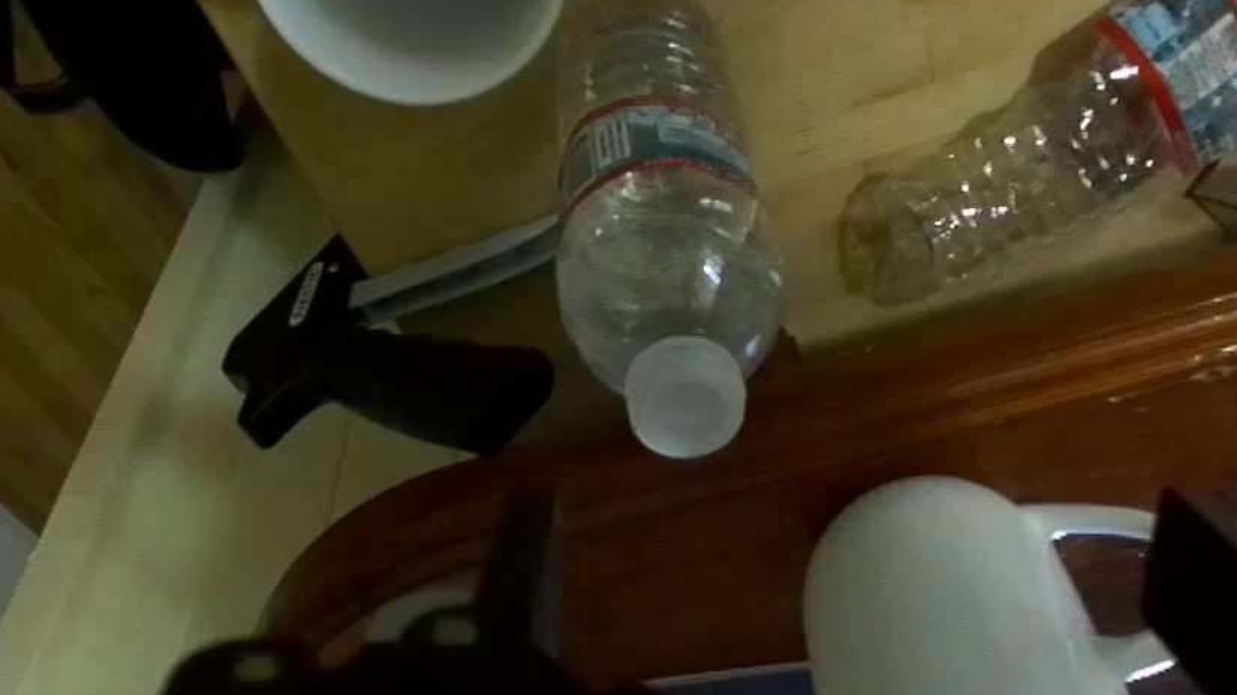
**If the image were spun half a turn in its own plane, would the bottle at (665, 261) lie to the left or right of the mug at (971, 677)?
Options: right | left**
right

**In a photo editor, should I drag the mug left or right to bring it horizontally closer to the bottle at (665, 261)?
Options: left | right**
left

